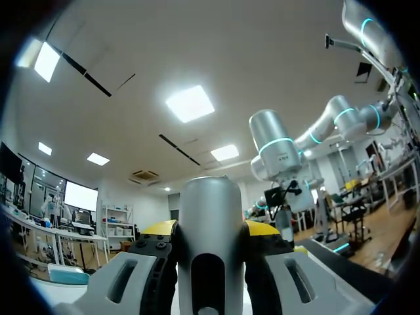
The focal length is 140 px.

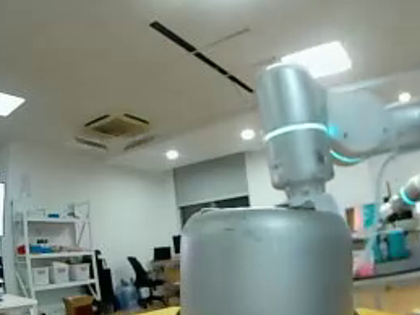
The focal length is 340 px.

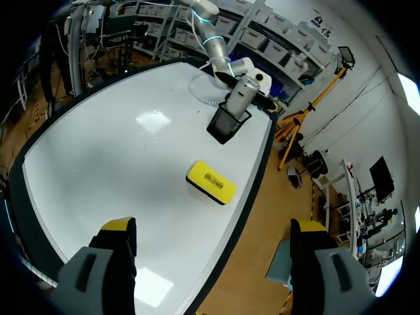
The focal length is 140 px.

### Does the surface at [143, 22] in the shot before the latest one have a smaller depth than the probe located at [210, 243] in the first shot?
No.

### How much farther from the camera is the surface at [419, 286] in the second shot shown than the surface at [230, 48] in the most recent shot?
5.4 feet.

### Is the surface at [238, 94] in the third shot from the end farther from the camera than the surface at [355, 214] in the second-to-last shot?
No.

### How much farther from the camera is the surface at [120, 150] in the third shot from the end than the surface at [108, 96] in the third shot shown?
7.9 feet.

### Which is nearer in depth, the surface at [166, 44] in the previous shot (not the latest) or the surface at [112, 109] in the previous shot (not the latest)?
The surface at [166, 44] in the previous shot (not the latest).

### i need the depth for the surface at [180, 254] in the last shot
0.7 feet.

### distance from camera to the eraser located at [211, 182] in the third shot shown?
1.0 feet.

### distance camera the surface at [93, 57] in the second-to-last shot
9.4 feet.

